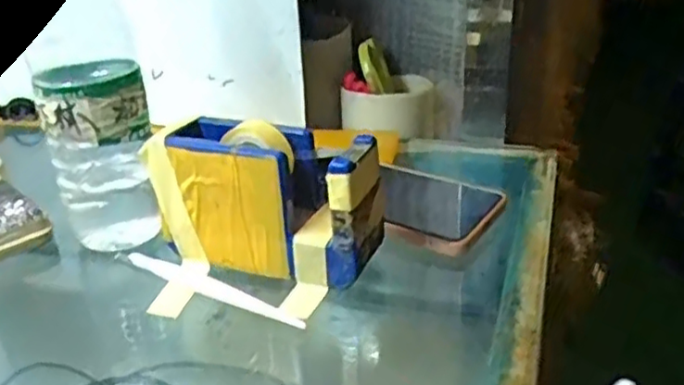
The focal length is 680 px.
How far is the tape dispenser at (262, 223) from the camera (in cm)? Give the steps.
Edges: (140, 153), (396, 153)
Real size ≈ 15.1 cm
Size in the image = 396 - 140 = 256 px
Distance from the camera = focal length · real size / size in the image = 680 · 15.1 / 256 = 40.1 cm
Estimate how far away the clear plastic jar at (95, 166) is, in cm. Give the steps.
Edges: (86, 62), (115, 252)
Real size ≈ 12.3 cm
Size in the image = √((115 - 86)² + (252 - 62)²) = 192 px
Distance from the camera = focal length · real size / size in the image = 680 · 12.3 / 192 = 43.6 cm
